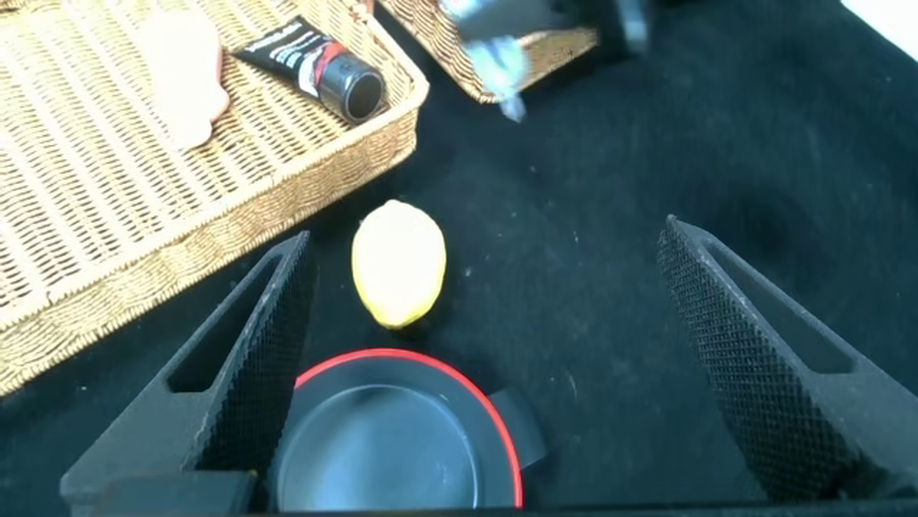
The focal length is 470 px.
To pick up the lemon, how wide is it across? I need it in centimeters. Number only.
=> 6.7
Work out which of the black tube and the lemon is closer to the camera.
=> lemon
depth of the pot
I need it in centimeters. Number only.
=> 29.9
